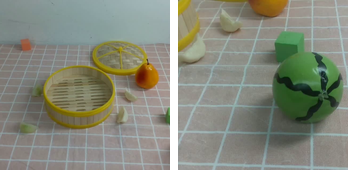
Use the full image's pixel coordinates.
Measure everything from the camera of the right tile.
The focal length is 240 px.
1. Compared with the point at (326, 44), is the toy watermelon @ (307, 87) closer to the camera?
yes
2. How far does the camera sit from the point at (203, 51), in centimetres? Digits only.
42.1
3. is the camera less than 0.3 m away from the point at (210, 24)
no
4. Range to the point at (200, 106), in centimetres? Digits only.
32.6
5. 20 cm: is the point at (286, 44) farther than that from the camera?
yes
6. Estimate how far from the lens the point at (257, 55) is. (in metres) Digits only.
0.398
